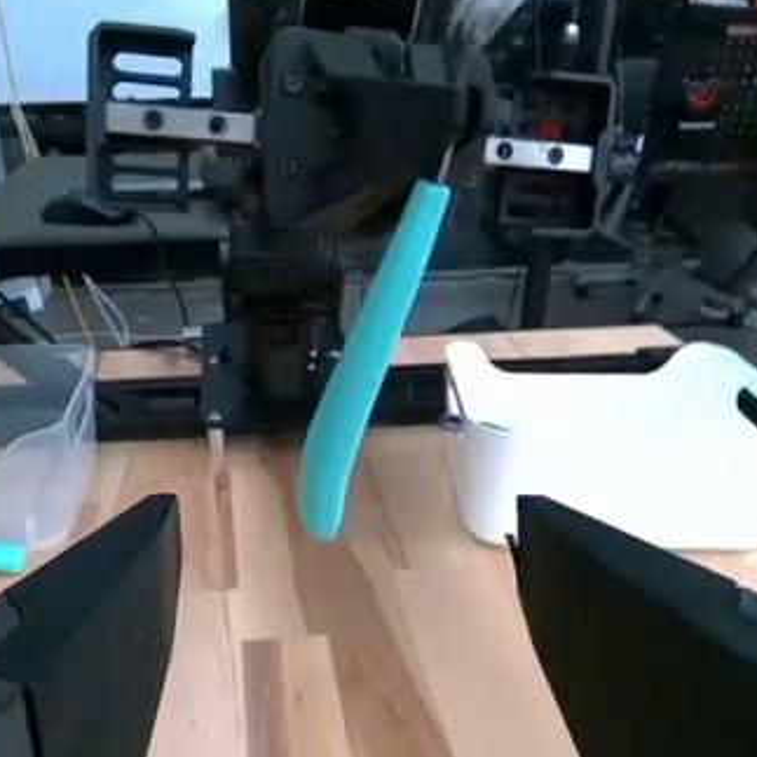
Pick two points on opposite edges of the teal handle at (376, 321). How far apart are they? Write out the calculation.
Real size ≈ 10.6 cm
Opposite edges: (307, 533), (422, 181)
Apparent size = sqrt((422 - 307)^2 + (533 - 181)^2) = 370 px
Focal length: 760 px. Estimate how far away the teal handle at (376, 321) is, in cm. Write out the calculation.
Distance = focal length * real size / apparent size = 760 * 10.6 / 370 = 21.8 cm
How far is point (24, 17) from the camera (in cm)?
267.7
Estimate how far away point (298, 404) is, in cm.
58.3
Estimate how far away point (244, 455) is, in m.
0.556
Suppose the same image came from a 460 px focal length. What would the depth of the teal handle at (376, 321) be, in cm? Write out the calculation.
Distance = focal length * real size / apparent size = 460 * 10.6 / 370 = 13.2 cm
